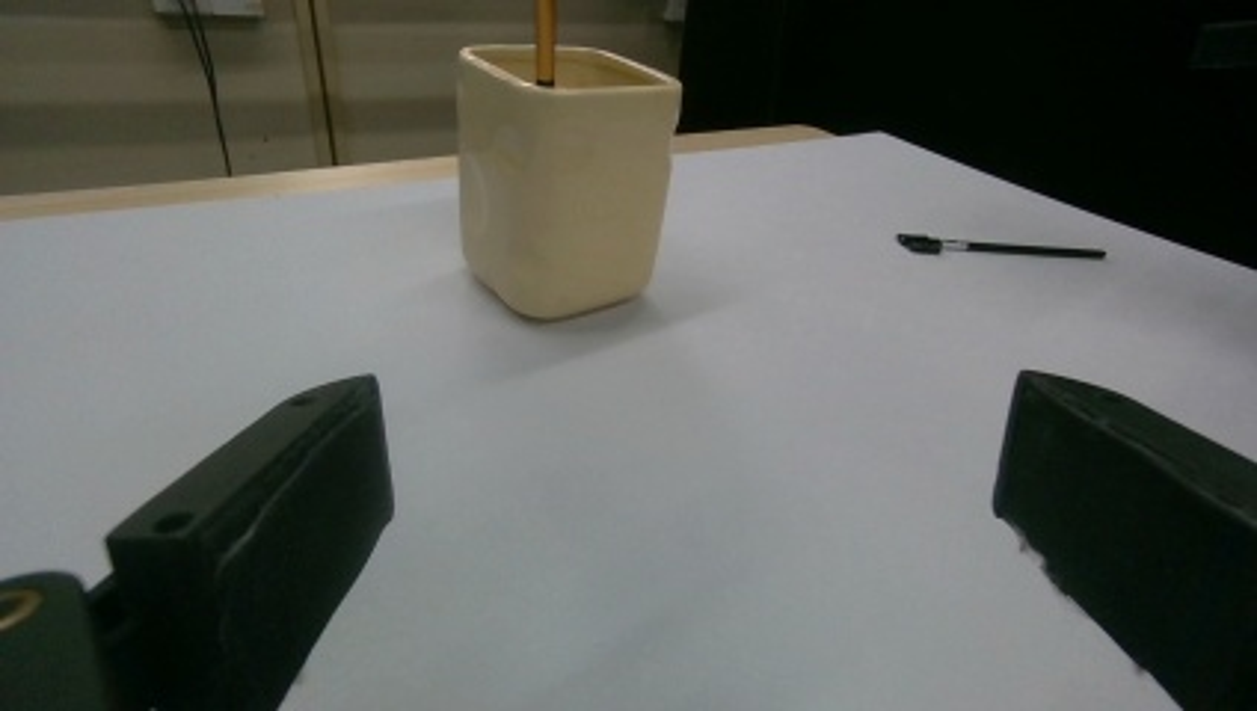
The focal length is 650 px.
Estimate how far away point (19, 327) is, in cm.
26.7
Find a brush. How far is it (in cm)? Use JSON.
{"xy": [1003, 244], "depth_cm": 46.0}
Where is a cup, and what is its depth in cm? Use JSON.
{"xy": [567, 176], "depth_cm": 26.7}
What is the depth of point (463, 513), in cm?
21.5
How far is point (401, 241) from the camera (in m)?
0.37
